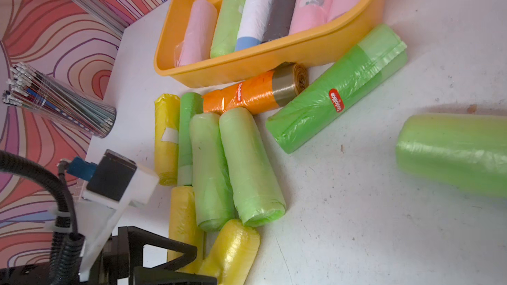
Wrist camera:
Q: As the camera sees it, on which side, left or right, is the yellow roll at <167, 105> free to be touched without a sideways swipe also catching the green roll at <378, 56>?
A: left
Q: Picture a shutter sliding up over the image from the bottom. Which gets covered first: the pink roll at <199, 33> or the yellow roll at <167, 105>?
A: the yellow roll
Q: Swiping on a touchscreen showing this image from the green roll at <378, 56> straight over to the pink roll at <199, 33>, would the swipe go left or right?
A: left
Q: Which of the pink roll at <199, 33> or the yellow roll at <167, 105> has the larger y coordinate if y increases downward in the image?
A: the yellow roll
